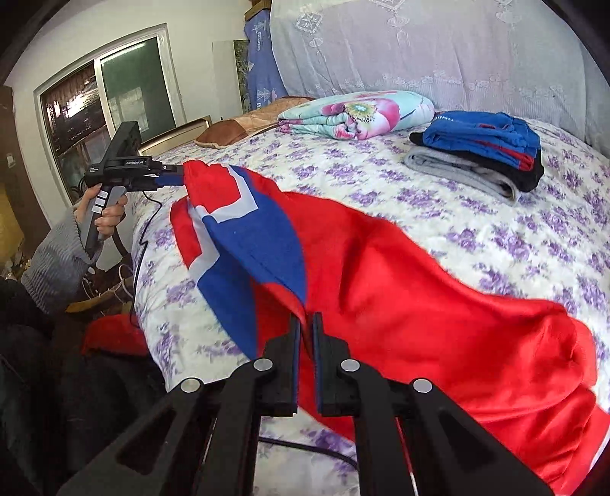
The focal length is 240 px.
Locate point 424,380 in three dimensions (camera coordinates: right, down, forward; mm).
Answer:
(41, 41, 66)

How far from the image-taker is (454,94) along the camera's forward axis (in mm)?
545

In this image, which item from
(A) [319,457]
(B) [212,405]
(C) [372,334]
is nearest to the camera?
(B) [212,405]

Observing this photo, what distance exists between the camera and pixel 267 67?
119.2 cm

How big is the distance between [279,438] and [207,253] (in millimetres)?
218

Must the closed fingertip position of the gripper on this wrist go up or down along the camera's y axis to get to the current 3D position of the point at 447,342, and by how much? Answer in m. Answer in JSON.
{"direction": "down", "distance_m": 0.024}

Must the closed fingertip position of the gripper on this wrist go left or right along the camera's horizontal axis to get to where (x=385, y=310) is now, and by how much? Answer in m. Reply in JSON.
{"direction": "right", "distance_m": 0.057}

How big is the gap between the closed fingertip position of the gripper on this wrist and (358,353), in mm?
46

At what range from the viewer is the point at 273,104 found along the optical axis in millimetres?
948

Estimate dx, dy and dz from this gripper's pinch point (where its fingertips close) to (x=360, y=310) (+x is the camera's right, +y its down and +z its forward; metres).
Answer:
(0.038, 0.000, 0.039)

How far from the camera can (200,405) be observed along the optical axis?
0.057 metres

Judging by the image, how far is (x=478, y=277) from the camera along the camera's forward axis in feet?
0.616

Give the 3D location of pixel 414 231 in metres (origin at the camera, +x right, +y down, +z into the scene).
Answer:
(0.127, -0.034, 0.256)

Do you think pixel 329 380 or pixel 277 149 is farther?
pixel 277 149

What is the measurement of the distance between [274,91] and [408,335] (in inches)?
65.67

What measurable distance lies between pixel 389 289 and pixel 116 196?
1.309 ft

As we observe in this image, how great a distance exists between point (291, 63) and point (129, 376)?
1442 mm

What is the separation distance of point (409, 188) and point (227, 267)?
303 mm

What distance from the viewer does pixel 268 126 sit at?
0.828 m

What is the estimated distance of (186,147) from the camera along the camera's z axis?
0.946 metres

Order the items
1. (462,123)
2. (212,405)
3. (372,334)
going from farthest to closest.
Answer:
(462,123), (372,334), (212,405)

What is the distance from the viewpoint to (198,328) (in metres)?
0.190

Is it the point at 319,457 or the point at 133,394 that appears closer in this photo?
the point at 319,457

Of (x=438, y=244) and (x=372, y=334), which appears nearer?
(x=372, y=334)

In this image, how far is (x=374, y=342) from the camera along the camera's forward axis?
0.153 m

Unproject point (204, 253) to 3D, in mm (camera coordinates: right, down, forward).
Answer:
(-125, -8, 267)

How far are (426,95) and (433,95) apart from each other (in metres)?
0.028
